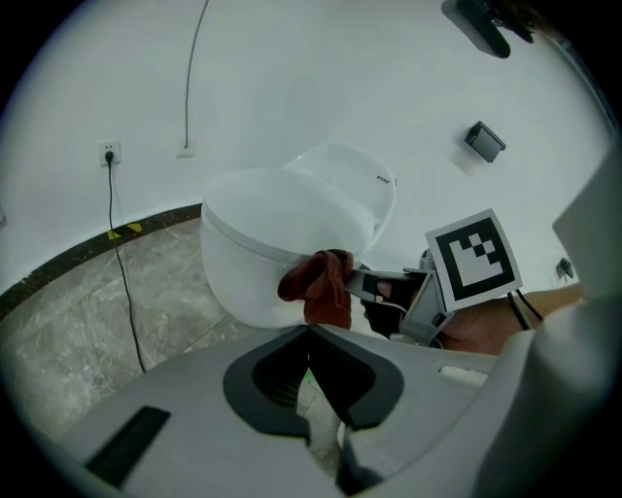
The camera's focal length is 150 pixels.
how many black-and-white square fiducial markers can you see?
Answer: There is one marker in view.
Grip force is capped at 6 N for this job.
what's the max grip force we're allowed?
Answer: The grip force limit is 6 N.
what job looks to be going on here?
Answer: Someone seems to be wiping down a toilet with a cloth held in a gripper.
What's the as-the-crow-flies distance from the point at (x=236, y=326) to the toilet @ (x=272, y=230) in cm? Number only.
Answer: 43.4
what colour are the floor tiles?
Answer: Grey
